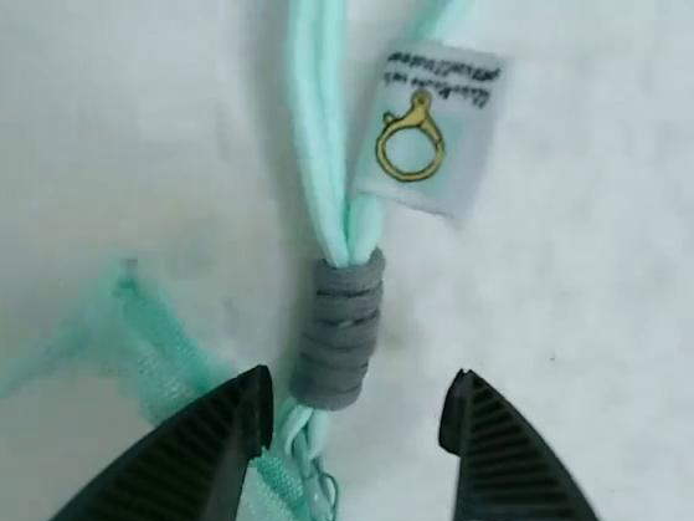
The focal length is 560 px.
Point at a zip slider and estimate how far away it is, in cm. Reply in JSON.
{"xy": [322, 499], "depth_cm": 16.0}
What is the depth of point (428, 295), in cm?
14.9
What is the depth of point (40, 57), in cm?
12.6
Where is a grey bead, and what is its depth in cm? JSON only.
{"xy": [340, 328], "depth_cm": 14.2}
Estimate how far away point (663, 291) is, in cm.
14.9
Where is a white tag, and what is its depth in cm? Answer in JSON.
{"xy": [427, 131], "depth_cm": 12.8}
